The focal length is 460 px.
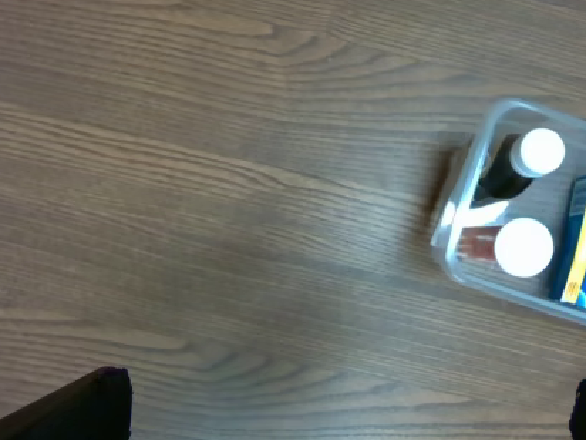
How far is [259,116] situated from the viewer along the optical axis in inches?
16.15

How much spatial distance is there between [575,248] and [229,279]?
11.42 inches

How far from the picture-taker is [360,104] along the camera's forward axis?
0.405 m

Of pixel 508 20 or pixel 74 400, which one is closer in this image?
pixel 74 400

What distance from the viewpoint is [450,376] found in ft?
1.280

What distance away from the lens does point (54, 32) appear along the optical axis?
0.424 metres

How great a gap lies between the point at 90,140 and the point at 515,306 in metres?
0.397

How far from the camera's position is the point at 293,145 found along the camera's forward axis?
407 millimetres

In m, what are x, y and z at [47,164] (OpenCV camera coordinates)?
(-0.206, -0.047, 0.419)

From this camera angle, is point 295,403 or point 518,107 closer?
point 518,107

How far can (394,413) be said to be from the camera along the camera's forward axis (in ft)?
1.285

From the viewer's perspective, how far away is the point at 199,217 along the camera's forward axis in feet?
1.343

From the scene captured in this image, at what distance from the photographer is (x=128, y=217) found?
16.26 inches

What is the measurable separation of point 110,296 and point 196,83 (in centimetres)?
19.7

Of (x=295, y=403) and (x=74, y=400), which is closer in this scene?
(x=74, y=400)

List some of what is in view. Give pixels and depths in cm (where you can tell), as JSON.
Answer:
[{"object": "container", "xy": [462, 264]}, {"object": "bottles", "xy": [536, 154], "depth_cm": 28.0}]

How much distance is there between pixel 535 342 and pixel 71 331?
40.2cm

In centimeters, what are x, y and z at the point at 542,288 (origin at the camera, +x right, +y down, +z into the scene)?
(21.7, 5.9, 37.8)
